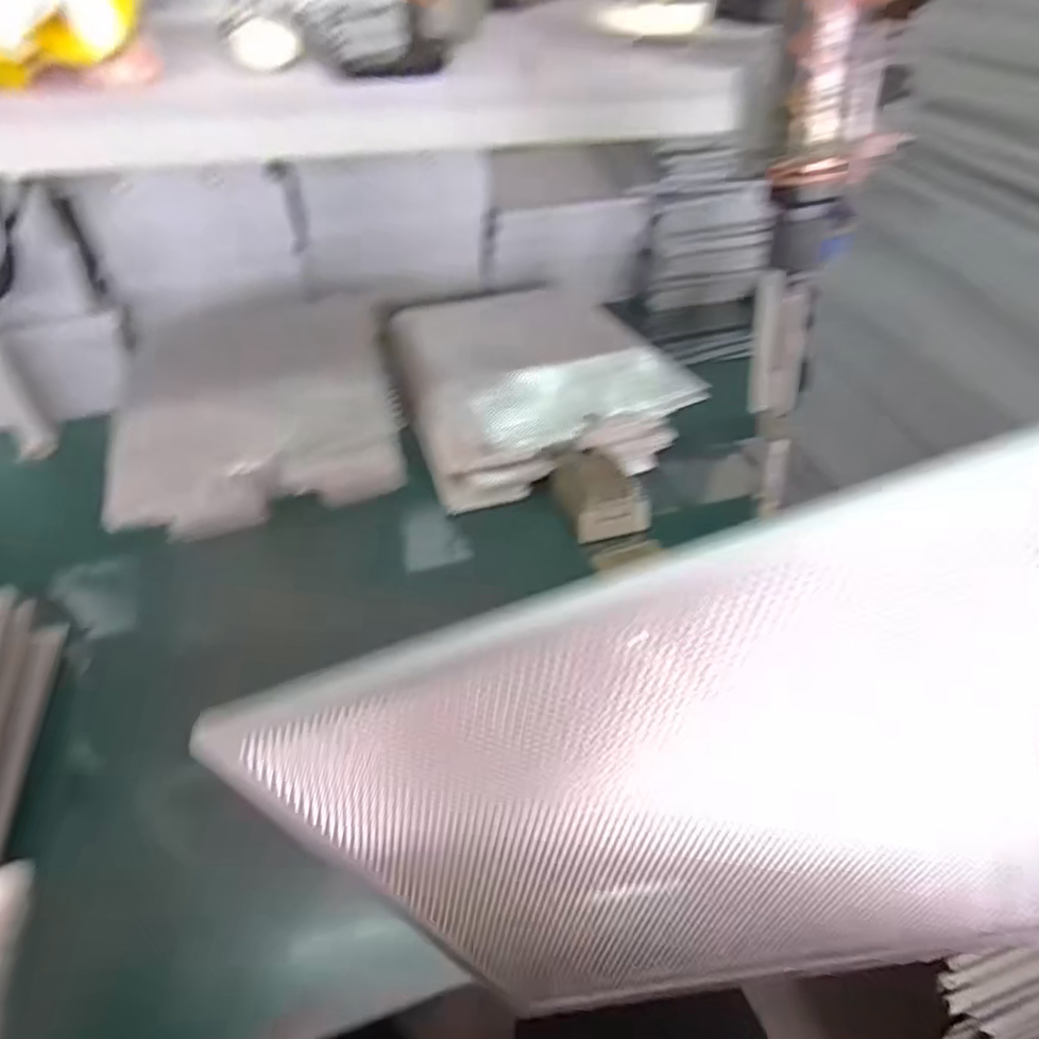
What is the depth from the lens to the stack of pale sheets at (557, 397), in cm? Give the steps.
Edges: (418, 443), (703, 381)
Real span across the view ≈ 40.6 cm
Span in pixels = √((703 − 418)² + (443 − 381)²) = 292 px
Focal length ≈ 650 px
Distance = focal length × real span / span in pixels = 650 × 40.6 / 292 = 90.4 cm
